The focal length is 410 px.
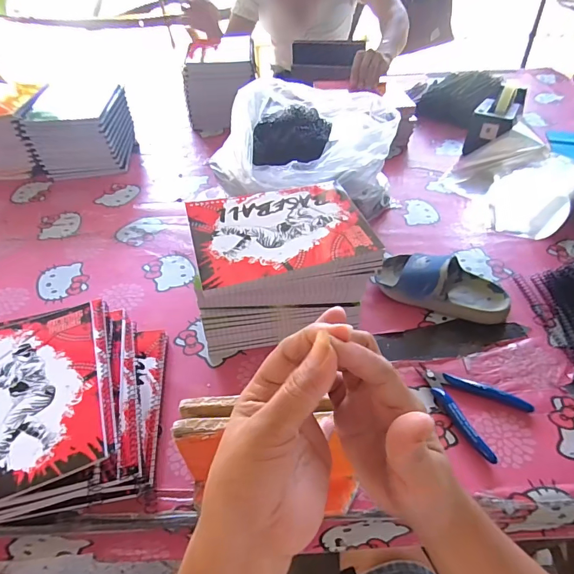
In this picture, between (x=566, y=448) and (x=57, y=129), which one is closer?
(x=566, y=448)

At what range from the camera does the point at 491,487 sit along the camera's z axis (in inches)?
15.60

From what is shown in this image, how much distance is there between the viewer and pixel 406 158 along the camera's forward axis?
3.032 ft

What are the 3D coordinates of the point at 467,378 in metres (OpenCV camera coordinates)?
(0.212, 0.108, 0.482)

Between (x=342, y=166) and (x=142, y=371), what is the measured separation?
0.40 m

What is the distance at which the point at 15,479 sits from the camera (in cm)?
33.4

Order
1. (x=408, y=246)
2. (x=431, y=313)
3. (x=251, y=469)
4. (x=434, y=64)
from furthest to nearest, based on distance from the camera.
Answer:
(x=434, y=64) > (x=408, y=246) > (x=431, y=313) > (x=251, y=469)

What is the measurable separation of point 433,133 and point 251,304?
2.622 ft

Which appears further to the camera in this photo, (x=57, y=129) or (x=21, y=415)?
(x=57, y=129)

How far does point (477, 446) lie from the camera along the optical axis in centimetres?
41.6

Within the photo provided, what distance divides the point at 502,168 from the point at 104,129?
821 millimetres

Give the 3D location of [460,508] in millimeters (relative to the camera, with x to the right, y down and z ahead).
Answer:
(104, 133, 246)

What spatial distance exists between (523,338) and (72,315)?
0.55m

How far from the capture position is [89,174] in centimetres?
86.8

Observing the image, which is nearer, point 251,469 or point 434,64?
point 251,469

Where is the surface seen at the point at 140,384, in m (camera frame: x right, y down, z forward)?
(-0.170, 0.114, 0.478)

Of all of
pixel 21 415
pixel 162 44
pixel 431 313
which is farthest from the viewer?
pixel 162 44

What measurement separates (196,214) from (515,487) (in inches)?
17.39

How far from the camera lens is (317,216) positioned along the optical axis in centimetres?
48.8

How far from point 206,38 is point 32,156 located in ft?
2.47

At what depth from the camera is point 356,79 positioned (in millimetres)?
952

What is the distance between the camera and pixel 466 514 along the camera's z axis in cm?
25.0

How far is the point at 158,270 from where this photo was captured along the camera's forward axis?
0.64m
